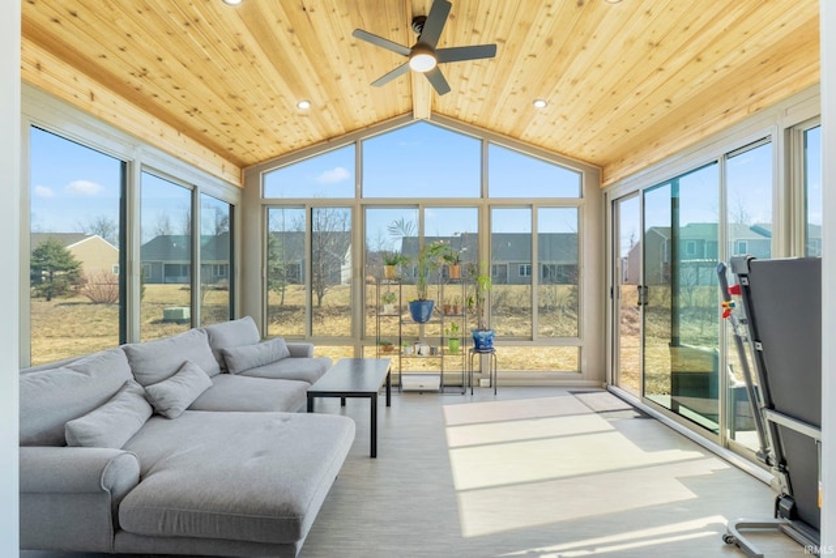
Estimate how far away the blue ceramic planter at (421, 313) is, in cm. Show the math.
Opposite edges: (408, 308), (434, 308)
Actual span: about 31.2 cm
Apparent span = 434 - 408 = 26 px
Focal length: about 470 px
Depth = focal length * actual span / apparent span = 470 * 31.2 / 26 = 564.0 cm
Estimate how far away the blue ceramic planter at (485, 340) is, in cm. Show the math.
Opposite edges: (471, 336), (495, 336)
Actual span: about 28.4 cm
Apparent span = 495 - 471 = 24 px
Depth = focal length * actual span / apparent span = 470 * 28.4 / 24 = 556.2 cm
